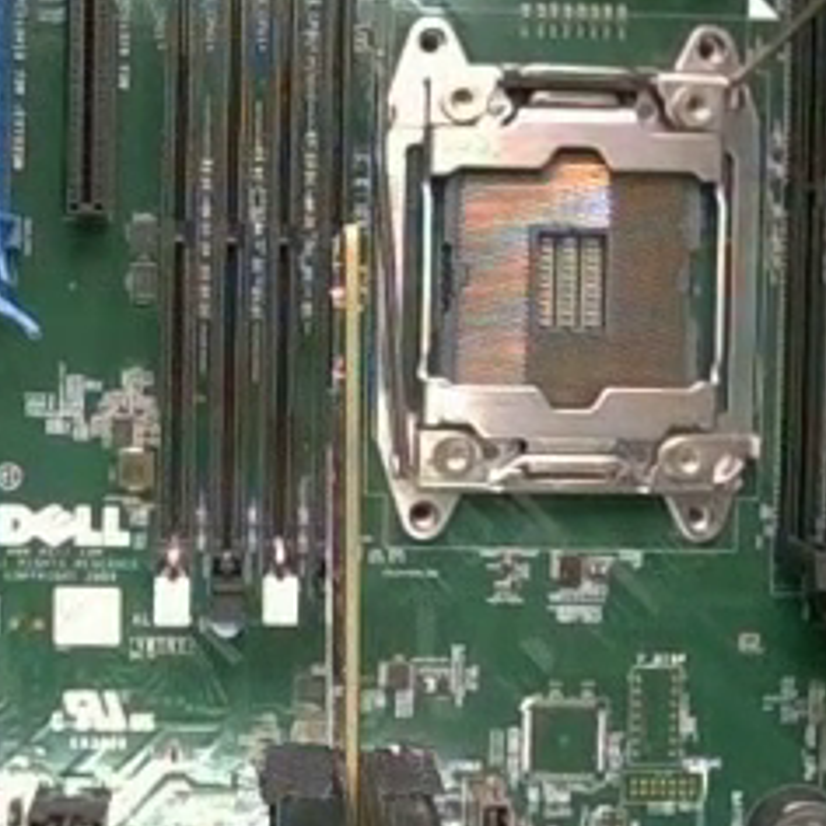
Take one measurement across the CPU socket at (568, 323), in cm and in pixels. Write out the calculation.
Physical size ≈ 8.4 cm
Endpoints: (566, 490), (573, 67)
Size in pixels = √((573 - 566)² + (490 - 67)²) = 423 px
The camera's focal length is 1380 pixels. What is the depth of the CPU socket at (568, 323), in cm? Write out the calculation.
Distance from the camera = focal length × physical size / size in pixels = 1380 × 8.4 / 423 = 27.4 cm
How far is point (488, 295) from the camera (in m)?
0.275
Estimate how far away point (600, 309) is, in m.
0.277
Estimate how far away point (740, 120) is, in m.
0.277
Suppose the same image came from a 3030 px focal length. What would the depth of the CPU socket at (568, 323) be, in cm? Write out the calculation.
Distance from the camera = focal length × physical size / size in pixels = 3030 × 8.4 / 423 = 60.2 cm
